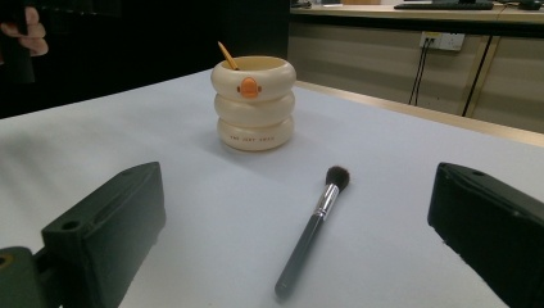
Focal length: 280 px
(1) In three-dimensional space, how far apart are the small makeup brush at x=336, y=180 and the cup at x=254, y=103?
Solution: around 12.3 cm
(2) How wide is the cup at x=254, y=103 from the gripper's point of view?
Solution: around 9.6 cm
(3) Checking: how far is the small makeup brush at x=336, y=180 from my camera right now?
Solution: around 27.4 cm
